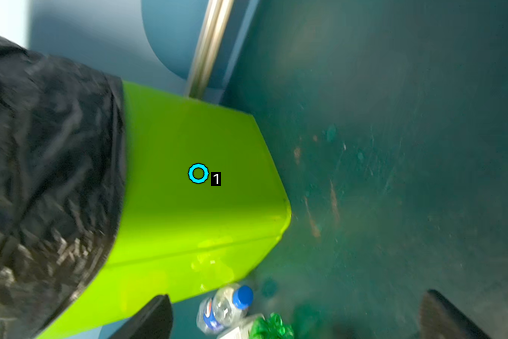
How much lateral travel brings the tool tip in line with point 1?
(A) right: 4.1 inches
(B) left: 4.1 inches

(B)

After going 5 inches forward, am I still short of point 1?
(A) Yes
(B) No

(A)

